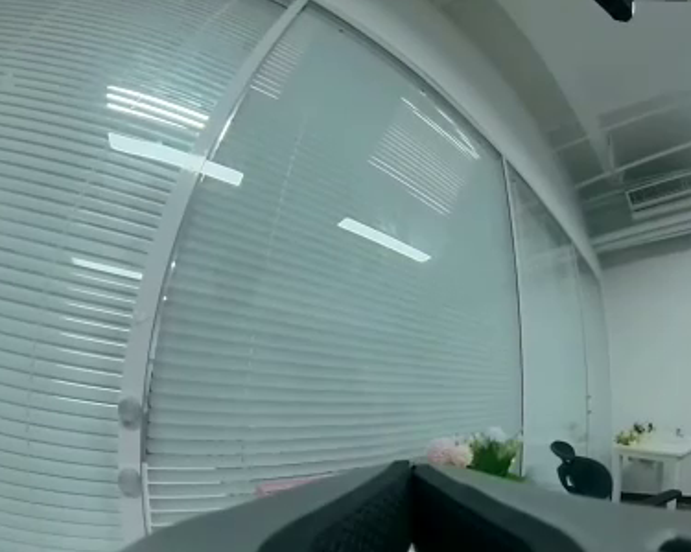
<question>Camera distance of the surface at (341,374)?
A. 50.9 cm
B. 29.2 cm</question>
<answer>A.</answer>
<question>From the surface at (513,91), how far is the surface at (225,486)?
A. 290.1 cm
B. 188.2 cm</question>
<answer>A.</answer>
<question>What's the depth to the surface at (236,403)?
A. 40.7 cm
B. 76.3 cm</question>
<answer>A.</answer>
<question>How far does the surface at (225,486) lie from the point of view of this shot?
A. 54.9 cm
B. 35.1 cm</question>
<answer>B.</answer>
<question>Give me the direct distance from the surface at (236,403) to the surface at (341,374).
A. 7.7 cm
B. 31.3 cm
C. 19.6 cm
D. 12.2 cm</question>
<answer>C.</answer>
